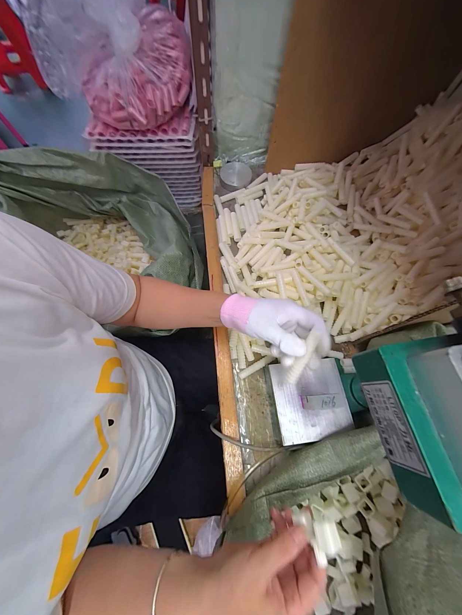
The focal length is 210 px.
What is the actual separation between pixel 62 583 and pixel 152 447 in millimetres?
184

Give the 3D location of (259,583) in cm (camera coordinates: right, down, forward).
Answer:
(2.8, 26.4, 20.2)

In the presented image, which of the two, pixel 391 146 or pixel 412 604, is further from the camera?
pixel 391 146

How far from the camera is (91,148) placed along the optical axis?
2.013 ft

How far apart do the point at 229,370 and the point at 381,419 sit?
0.898 feet

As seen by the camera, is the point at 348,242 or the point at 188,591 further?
the point at 348,242

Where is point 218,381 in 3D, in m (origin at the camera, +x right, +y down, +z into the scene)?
(-0.022, 0.133, 0.379)

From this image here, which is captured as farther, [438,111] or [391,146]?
[391,146]

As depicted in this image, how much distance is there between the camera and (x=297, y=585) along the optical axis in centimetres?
21.1

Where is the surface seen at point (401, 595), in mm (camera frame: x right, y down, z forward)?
(167, 282, 205)

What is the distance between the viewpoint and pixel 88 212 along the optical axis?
685 millimetres

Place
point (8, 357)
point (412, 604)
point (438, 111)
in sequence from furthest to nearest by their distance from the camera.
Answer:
point (438, 111)
point (412, 604)
point (8, 357)

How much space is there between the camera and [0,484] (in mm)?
151

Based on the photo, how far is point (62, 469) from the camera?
0.186 meters

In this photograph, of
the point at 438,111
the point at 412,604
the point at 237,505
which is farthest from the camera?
the point at 438,111

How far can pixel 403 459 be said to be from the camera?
0.413ft

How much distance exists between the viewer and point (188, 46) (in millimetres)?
578

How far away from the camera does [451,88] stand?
18.55 inches

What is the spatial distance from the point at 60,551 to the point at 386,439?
26.5 cm

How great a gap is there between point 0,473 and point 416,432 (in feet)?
0.893

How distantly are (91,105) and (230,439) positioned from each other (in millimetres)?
893

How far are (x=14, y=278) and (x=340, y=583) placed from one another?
0.525 meters

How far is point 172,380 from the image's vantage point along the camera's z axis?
0.466 m
